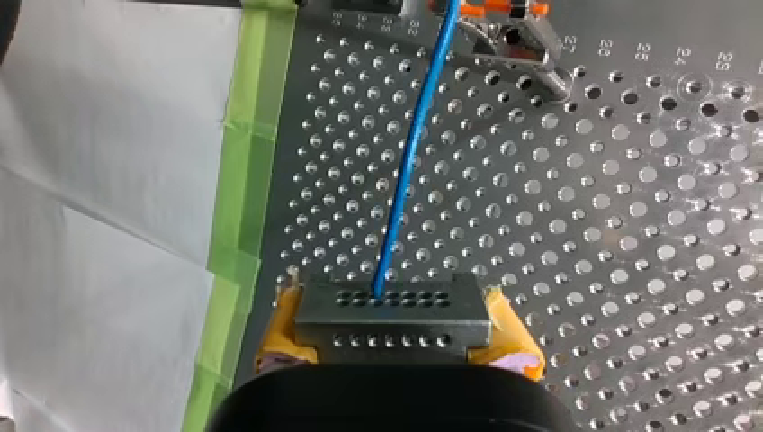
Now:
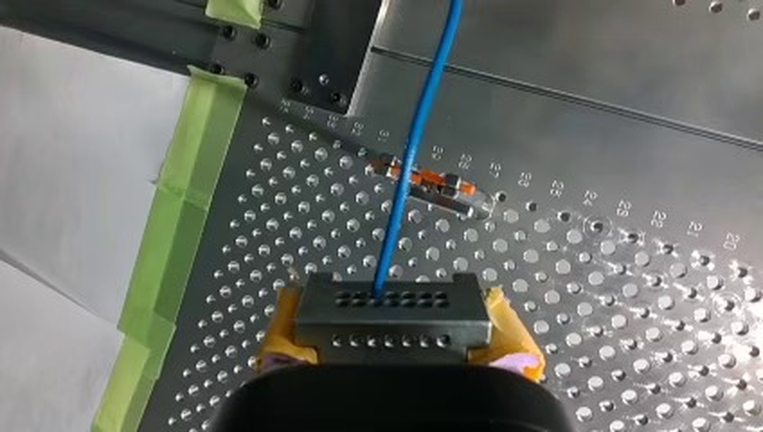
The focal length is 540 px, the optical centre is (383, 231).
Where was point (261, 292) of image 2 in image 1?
[336, 215]
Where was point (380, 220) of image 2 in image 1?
[448, 122]
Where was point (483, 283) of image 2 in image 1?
[568, 171]
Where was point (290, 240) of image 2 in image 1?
[358, 158]
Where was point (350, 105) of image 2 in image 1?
[403, 3]
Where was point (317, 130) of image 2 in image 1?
[372, 38]
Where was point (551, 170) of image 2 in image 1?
[637, 28]
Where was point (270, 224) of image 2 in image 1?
[337, 145]
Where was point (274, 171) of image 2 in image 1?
[334, 90]
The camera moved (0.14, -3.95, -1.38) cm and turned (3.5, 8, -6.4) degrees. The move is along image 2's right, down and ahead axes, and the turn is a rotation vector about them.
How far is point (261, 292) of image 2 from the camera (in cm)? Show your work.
In image 1: (336, 215)
Lens distortion: small
With the camera's turn undone = (336, 215) rotated by (-3.5, -8, 6.4) degrees = (259, 238)
Parallax in y = 238 - 292 = -54 px
Pixels from centre = 238 - 231 = 7 px
Depth = (focal length * move down - pixels from centre * move ahead) / parallax = (540 * (-3.95) - 7 * (-1.38)) / (-54) = (-2133 - (-9.66)) / (-54) = -2123.34 / (-54) = 39.3 cm
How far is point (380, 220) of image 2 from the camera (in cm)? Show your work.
In image 1: (448, 122)
Lens distortion: small
With the camera's turn undone = (448, 122) rotated by (-3.5, -8, 6.4) degrees = (382, 160)
Parallax in y = 160 - 220 = -60 px
Pixels from centre = 160 - 231 = -71 px
Depth = (focal length * move down - pixels from centre * move ahead) / parallax = (540 * (-3.95) - (-71) * (-1.38)) / (-60) = (-2133 - 97.98) / (-60) = -2230.98 / (-60) = 37.2 cm
